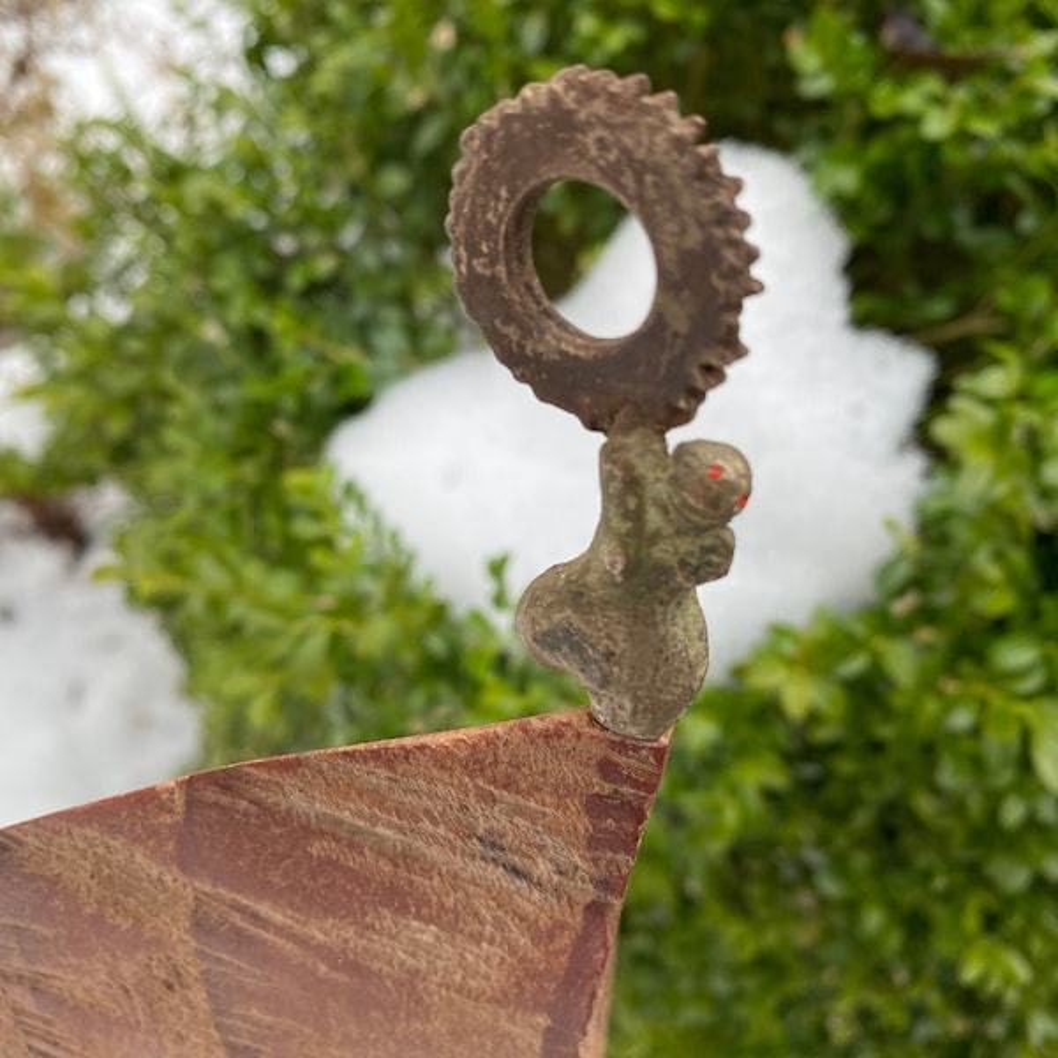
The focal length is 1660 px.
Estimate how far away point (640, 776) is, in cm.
16.6
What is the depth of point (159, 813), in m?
0.175
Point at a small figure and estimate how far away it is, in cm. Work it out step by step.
Position in the image: (618, 379)
Endpoints: (581, 67), (655, 734)
Size in pixels = sqrt((655 - 581)^2 + (734 - 67)^2) = 671 px
True size: about 5.9 cm
Depth = focal length * true size / size in pixels = 1660 * 5.9 / 671 = 14.6 cm
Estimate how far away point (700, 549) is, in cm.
15.0
